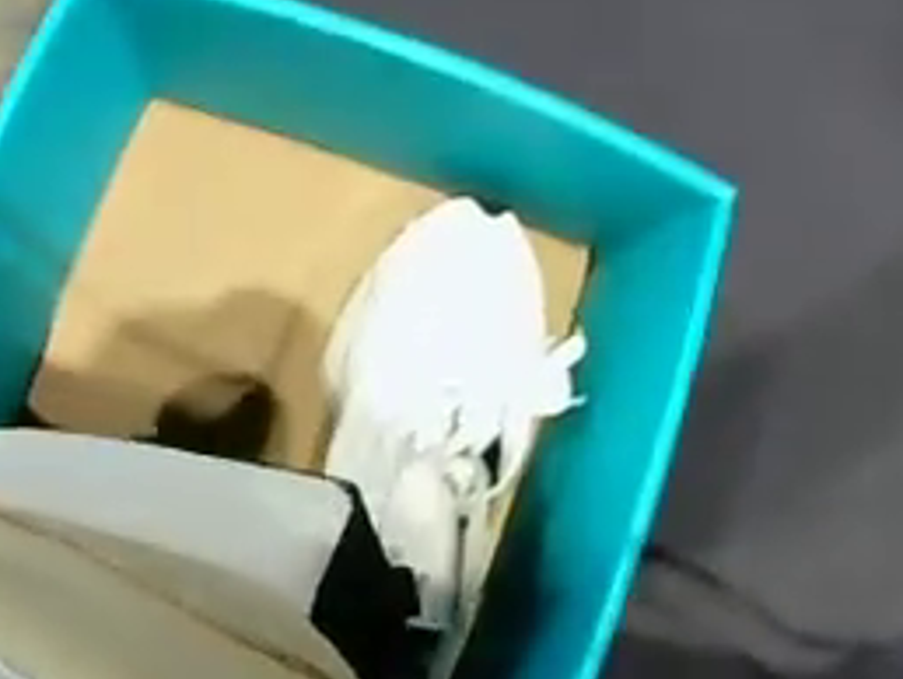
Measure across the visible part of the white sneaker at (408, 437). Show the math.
Actual size: about 9.5 cm
Endpoints: (334, 404), (513, 485)
Size in the image = sqrt((513 - 334)^2 + (485 - 404)^2) = 196 px
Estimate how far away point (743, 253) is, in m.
0.45
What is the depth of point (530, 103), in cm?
27.5
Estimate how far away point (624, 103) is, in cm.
43.1
